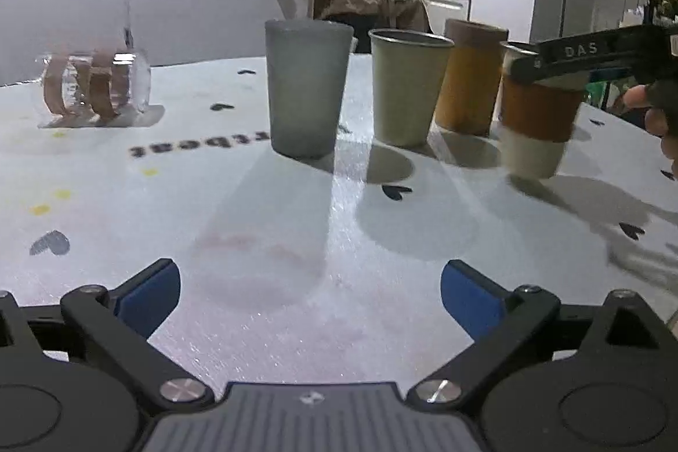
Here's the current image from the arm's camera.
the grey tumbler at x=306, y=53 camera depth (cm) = 33
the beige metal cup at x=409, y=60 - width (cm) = 6
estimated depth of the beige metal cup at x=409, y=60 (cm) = 36
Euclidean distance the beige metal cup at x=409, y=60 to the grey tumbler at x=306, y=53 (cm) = 10
